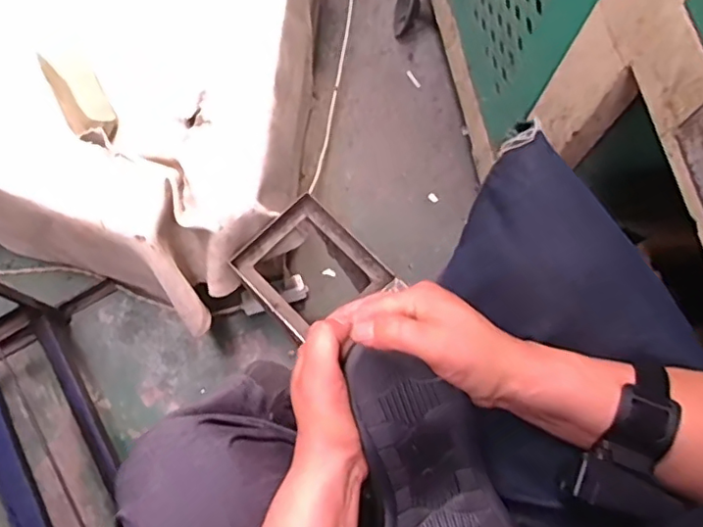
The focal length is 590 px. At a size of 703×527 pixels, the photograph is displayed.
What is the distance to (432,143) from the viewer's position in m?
1.360

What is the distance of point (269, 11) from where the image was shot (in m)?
1.085

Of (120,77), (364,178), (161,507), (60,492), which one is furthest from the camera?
(364,178)

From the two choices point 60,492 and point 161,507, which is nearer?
point 161,507

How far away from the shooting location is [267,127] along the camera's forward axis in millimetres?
988

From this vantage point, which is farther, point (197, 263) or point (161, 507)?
point (197, 263)

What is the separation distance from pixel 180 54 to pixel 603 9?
0.757 metres

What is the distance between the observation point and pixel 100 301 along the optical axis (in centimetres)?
120.7

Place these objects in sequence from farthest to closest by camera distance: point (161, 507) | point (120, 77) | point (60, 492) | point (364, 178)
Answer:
1. point (364, 178)
2. point (120, 77)
3. point (60, 492)
4. point (161, 507)

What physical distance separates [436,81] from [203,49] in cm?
56.7

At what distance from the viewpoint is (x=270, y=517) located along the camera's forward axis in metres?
0.388

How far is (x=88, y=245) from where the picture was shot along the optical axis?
0.978 meters

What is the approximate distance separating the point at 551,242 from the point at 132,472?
0.331 metres

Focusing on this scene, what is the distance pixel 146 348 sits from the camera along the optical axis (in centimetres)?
118.8

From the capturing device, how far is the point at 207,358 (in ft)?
3.878

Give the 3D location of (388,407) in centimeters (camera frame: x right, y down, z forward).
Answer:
(2.6, 10.2, 41.9)

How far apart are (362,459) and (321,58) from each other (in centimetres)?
118.0

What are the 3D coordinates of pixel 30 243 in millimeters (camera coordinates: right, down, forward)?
(-643, -40, 1132)

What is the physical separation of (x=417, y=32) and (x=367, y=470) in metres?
1.274

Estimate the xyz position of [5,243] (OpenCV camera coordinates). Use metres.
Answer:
(-0.720, -0.042, 1.170)

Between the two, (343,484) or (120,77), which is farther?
(120,77)

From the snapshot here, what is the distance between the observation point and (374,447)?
41.6 centimetres

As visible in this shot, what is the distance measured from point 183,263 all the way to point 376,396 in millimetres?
679
